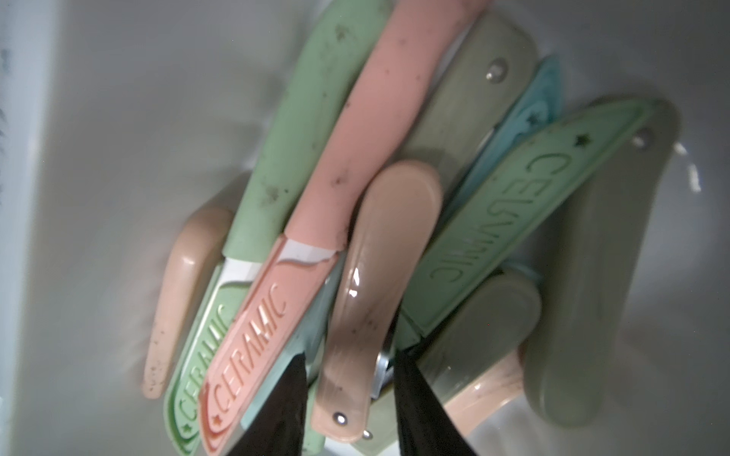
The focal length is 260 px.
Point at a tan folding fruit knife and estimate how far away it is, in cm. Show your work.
Location: (379, 257)
Edge pixels: (323, 434), (416, 161)
Span in pixels = sqrt((416 - 323)^2 + (434 - 161)^2) = 288 px
Actual span: about 8.3 cm
Distance from the camera = focal length * actual span / span in pixels = 260 * 8.3 / 288 = 7.5 cm
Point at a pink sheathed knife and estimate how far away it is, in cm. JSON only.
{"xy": [316, 198], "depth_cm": 7.4}
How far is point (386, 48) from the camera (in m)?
0.065
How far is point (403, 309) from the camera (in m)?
0.086
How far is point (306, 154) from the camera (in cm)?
7.6
